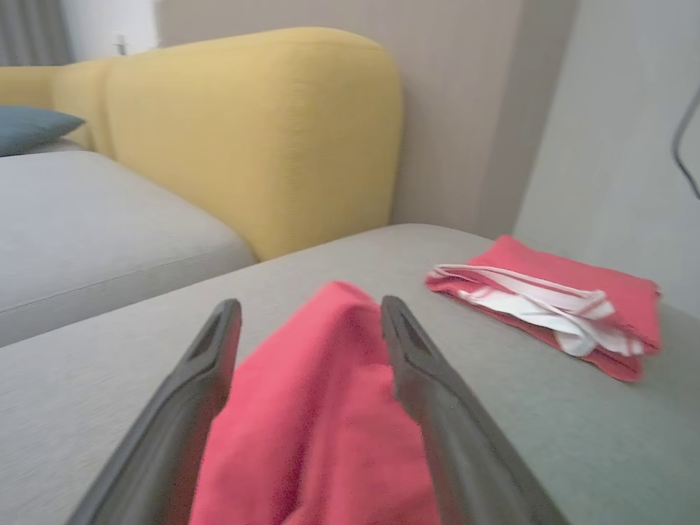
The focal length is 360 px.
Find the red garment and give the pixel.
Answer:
(315, 424)

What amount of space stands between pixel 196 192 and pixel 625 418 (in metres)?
0.842

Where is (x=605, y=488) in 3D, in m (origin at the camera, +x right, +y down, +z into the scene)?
(0.167, 0.148, 0.236)

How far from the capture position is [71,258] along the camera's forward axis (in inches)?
18.75

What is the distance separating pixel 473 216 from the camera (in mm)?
740

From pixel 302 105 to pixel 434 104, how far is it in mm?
290

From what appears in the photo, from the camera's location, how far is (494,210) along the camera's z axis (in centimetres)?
79.4

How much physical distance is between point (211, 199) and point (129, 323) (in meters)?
0.502

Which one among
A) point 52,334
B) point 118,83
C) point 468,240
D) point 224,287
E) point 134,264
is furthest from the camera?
point 118,83

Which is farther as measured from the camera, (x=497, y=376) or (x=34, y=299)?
(x=34, y=299)

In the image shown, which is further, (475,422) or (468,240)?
(468,240)

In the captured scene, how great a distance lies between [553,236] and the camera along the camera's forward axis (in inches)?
34.73

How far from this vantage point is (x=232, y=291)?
1.302 ft

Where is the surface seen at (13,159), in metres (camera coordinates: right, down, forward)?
(-1.072, -0.335, 1.002)

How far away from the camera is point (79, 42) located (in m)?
2.299

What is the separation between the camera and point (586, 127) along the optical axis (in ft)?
2.615

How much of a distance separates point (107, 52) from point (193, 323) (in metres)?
2.439

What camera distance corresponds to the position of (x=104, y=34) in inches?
75.11
